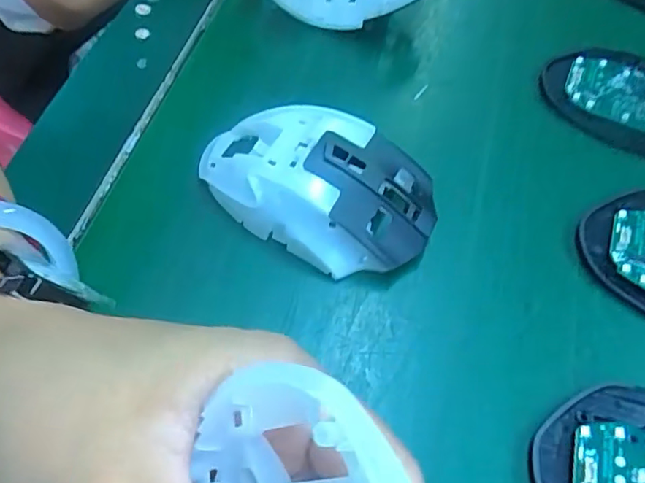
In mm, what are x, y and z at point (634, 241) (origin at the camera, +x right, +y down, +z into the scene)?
(147, 0, 274)

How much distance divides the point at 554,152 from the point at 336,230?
5.58 inches

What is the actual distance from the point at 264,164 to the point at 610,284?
0.169 meters

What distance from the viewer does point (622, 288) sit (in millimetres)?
265

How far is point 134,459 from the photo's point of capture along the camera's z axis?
0.360 ft

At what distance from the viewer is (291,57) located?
351 mm

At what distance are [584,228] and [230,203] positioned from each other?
172 mm

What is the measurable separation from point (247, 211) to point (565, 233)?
6.07 inches

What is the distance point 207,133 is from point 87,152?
63 millimetres

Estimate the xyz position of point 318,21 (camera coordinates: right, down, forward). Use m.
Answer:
(-0.003, -0.135, 0.344)

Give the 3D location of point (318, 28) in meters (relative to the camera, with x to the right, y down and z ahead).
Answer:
(-0.003, -0.131, 0.346)

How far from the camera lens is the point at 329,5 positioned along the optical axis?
33.4 cm

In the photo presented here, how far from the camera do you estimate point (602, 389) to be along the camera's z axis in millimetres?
240

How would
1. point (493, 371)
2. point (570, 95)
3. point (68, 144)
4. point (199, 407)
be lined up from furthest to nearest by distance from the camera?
point (570, 95)
point (68, 144)
point (493, 371)
point (199, 407)

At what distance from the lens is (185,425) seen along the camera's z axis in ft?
0.394

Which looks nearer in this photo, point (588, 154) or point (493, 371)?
point (493, 371)

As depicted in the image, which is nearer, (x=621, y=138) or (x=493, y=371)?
(x=493, y=371)

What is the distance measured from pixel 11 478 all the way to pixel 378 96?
27.8 centimetres

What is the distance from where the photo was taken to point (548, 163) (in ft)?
1.009

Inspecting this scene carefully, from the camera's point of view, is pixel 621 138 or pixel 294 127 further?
pixel 621 138

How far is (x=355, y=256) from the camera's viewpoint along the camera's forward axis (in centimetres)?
25.7

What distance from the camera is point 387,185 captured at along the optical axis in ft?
0.842

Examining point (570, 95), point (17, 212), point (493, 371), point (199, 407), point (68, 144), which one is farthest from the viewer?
point (570, 95)
